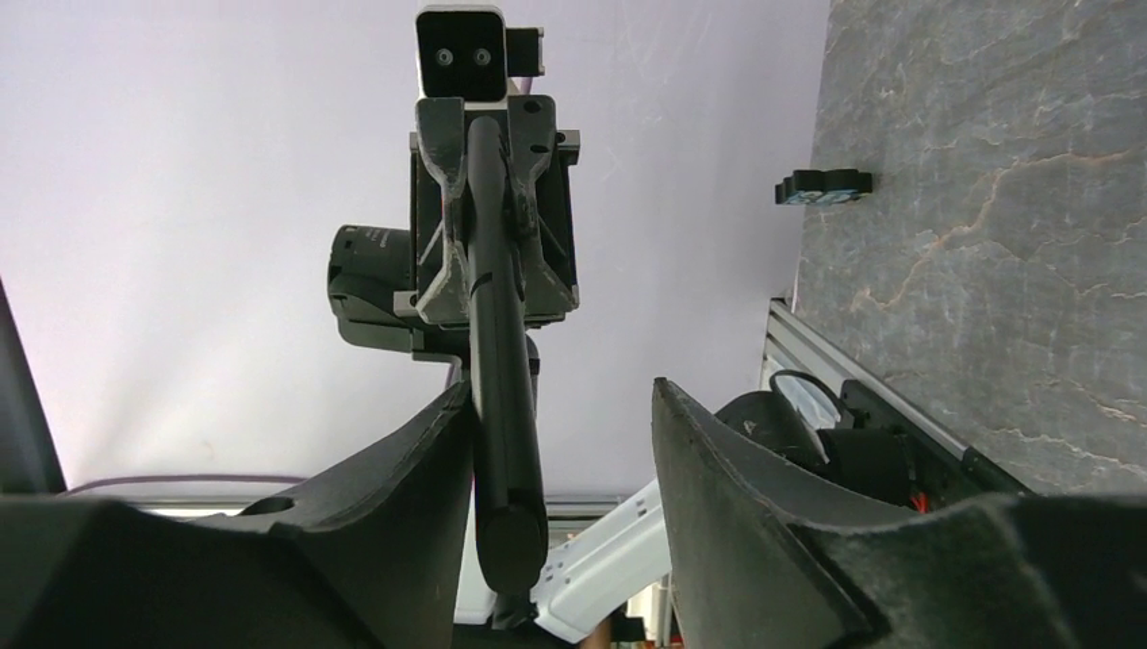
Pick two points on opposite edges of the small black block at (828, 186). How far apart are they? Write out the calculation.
True size ≈ 8.0 cm
Edge pixels: (774, 188), (872, 185)
Size in the image = √((872 − 774)² + (188 − 185)²) = 98 px
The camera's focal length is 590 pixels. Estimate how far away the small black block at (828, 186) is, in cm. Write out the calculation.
Distance from the camera = focal length × true size ÷ size in the image = 590 × 8.0 ÷ 98 = 48.2 cm
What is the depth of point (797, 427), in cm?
41.0
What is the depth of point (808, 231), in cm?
62.1
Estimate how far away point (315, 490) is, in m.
0.08
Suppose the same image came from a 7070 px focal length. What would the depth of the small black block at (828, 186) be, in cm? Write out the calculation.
Distance from the camera = focal length × true size ÷ size in the image = 7070 × 8.0 ÷ 98 = 577.1 cm
